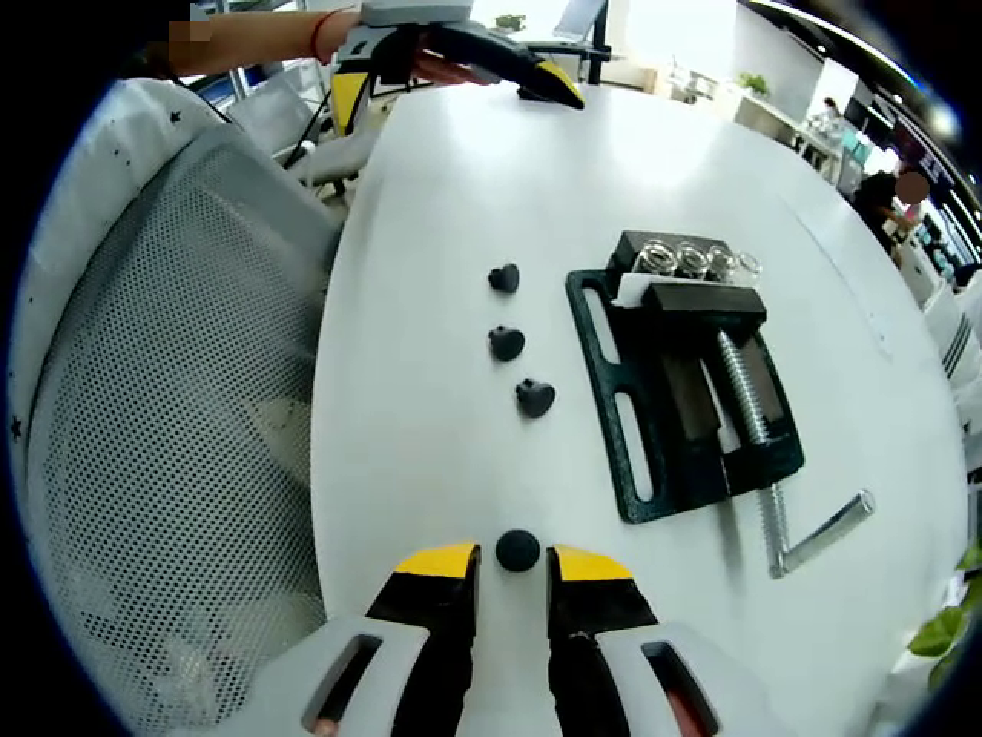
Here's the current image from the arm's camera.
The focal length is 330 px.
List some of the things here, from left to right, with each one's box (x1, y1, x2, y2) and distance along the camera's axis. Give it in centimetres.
black rubber knob: [488, 326, 525, 362], 16.5 cm
black rubber knob: [488, 263, 520, 293], 18.4 cm
black rubber knob: [496, 530, 540, 573], 12.4 cm
black rubber knob: [516, 379, 557, 419], 15.3 cm
black bench vise: [566, 258, 804, 524], 15.1 cm
metal ring: [632, 240, 678, 276], 14.3 cm
metal ring: [678, 241, 709, 279], 14.2 cm
metal ring: [709, 246, 738, 283], 14.2 cm

